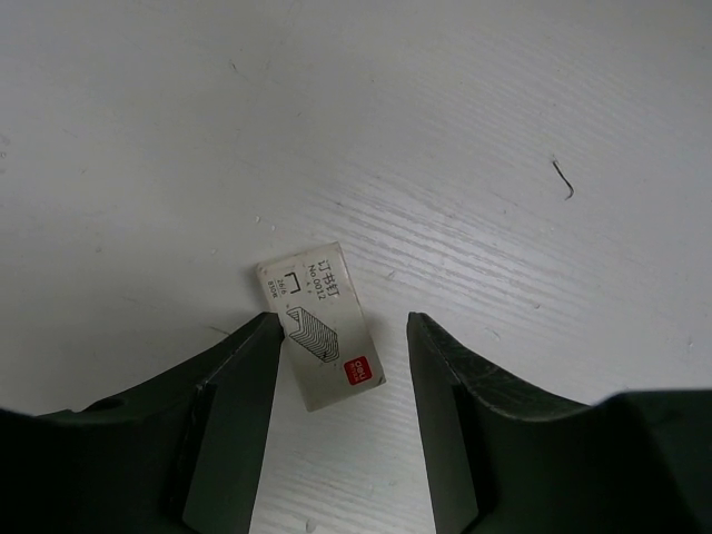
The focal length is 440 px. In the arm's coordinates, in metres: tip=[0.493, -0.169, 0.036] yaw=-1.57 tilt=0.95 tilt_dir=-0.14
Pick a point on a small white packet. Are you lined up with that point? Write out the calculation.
Small white packet: pixel (307, 286)
Where the gripper would land if lowered straight down: (336, 318)
Gap right in the picture ~ -0.010 m
Gap up in the picture ~ 0.012 m
Picture right, in the arm's axes = (cos(yaw), sin(yaw)) = (cos(-1.57), sin(-1.57)) = (0.001, -1.000)
Picture up, in the arm's axes = (-sin(yaw), cos(yaw)) = (1.000, 0.001)
Move = gap right * picture right + gap up * picture up = -0.010 * (0.001, -1.000) + 0.012 * (1.000, 0.001) = (0.012, 0.010) m
Target = tip + move = (0.493, -0.169) + (0.012, 0.010) = (0.505, -0.159) m
Length of the move = sqrt(0.012**2 + 0.010**2) = 0.016 m
Lined up (within 0.02 m)? 0.016 < 0.02, so yes
